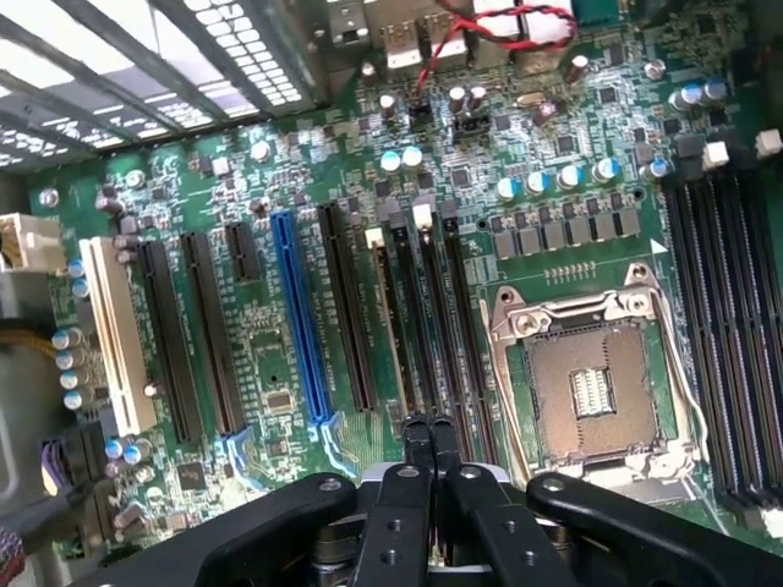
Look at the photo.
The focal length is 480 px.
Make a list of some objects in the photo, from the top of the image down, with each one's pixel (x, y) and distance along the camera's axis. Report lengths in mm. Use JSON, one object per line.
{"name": "red wire", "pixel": [460, 23], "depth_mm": 185}
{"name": "silver capacitor", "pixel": [456, 95], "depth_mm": 192}
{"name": "silver capacitor", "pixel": [387, 102], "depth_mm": 194}
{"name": "white plastic connector", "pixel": [768, 142], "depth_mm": 180}
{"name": "white plastic connector", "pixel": [715, 155], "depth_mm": 181}
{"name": "silver capacitor", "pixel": [102, 203], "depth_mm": 204}
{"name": "black PCIe slot", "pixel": [450, 226], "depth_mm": 192}
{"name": "black RAM slot", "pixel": [239, 235], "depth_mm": 202}
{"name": "blue PCIe slot", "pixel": [285, 237], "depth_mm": 203}
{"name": "white plastic connector", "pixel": [374, 237], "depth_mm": 189}
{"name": "white plastic connector", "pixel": [28, 243], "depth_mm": 196}
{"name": "green computer motherboard", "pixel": [351, 253], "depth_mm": 209}
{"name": "white PCI slot", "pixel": [110, 292], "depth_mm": 202}
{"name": "black RAM slot", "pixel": [160, 296], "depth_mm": 208}
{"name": "black PCIe slot", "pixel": [395, 322], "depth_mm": 207}
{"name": "black PCIe slot", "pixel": [355, 340], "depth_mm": 202}
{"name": "black PCIe slot", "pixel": [422, 349], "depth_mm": 206}
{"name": "black PCIe slot", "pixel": [223, 387], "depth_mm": 206}
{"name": "black PCIe slot", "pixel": [456, 393], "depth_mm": 206}
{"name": "silver capacitor", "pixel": [133, 511], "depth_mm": 216}

